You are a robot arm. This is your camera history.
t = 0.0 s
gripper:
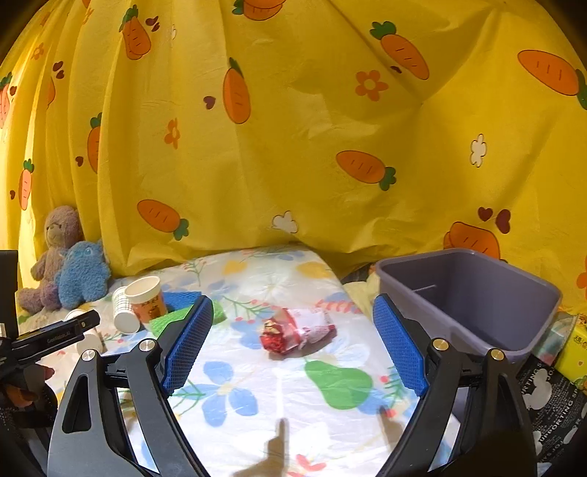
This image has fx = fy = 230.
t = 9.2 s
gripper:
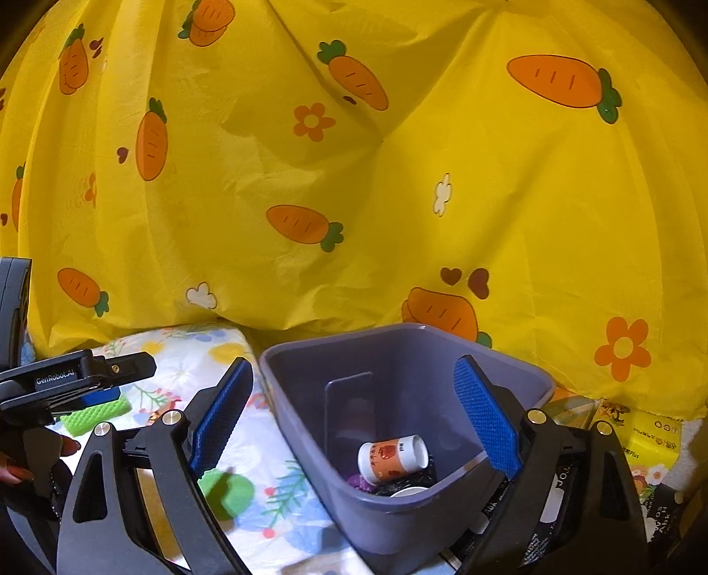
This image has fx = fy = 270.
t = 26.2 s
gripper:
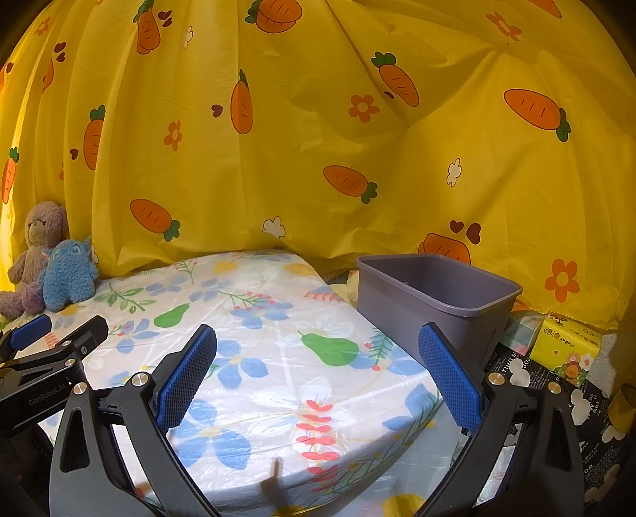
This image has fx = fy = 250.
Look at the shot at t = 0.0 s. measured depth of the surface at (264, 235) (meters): 0.539
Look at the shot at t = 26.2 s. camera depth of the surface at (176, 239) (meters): 0.605
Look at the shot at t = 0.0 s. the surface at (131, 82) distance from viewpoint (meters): 0.388
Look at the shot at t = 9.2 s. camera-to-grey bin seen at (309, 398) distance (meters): 0.321
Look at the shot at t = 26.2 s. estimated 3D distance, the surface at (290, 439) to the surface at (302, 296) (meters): 0.293
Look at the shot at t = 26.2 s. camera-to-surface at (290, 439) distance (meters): 0.185
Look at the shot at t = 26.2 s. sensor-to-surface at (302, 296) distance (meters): 0.460
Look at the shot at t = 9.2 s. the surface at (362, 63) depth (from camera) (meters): 0.348
